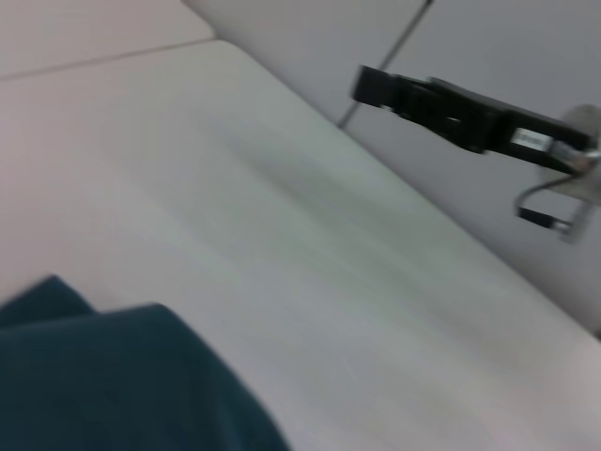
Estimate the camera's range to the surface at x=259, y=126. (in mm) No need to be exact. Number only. 558
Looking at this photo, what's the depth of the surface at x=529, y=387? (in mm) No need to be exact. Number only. 479
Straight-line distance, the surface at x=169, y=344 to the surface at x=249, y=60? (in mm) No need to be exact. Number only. 412
